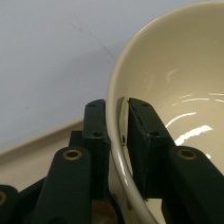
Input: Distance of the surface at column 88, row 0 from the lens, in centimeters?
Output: 20.9 centimeters.
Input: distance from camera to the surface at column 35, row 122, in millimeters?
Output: 149 millimeters.
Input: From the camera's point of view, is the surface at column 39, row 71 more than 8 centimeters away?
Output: Yes.
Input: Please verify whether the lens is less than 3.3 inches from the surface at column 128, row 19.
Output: No.
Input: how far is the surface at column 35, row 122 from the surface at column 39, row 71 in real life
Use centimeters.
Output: 4.2 centimeters.
